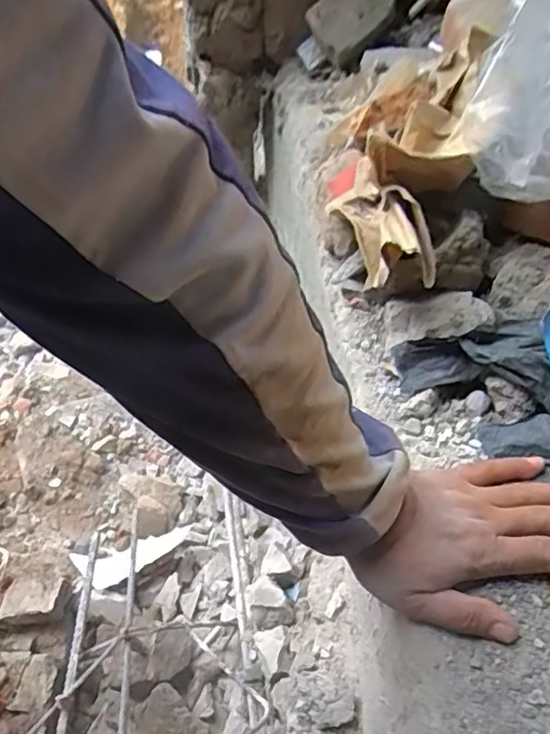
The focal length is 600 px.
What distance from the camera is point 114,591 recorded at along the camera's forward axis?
3.232ft

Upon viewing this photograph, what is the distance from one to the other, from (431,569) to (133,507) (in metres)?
0.95

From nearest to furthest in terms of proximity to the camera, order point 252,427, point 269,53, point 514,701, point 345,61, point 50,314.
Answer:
point 50,314 → point 252,427 → point 514,701 → point 345,61 → point 269,53

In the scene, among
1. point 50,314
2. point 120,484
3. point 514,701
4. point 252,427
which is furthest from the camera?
point 120,484

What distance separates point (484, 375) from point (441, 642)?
8.23 inches

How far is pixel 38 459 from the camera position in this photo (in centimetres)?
127.4

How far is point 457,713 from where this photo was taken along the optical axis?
32.2 cm

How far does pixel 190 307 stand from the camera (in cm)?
24.3

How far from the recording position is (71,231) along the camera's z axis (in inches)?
7.98

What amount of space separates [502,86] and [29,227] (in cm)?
39.3

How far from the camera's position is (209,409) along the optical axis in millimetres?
273

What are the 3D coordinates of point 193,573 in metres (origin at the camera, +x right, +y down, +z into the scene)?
(-0.152, 0.393, 1.075)

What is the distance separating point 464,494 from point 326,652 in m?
0.30

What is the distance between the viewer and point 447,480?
406 millimetres

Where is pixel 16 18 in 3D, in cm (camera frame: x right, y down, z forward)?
(-6.5, -8.3, 17.1)

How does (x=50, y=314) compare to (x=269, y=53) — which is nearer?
(x=50, y=314)

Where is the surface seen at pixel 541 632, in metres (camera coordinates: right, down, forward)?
(0.164, 0.164, 0.346)

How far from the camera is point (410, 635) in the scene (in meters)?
0.37

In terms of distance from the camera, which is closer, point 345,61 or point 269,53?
point 345,61

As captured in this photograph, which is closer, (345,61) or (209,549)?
(345,61)

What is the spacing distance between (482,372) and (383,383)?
0.257 feet

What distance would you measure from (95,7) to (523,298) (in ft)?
1.32

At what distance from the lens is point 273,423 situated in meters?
0.29
